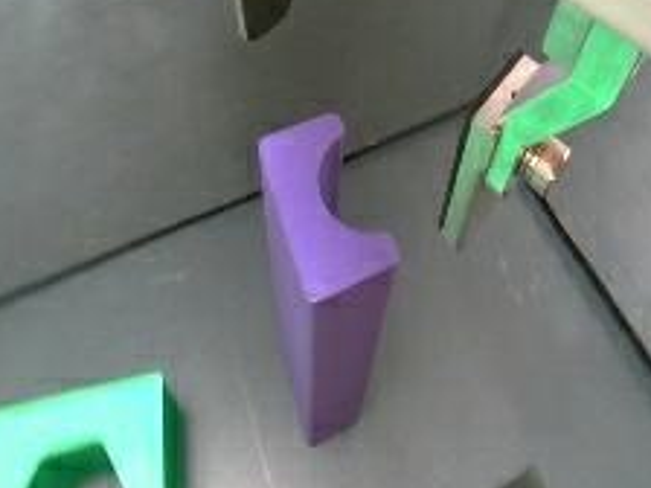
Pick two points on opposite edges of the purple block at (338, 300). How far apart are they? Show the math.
Physical size ≈ 14.7 cm
Opposite edges: (318, 118), (352, 422)
Apparent size = √((352 - 318)² + (422 - 118)²) = 306 px
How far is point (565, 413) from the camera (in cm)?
28.8
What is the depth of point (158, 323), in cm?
30.4
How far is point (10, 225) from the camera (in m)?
0.295
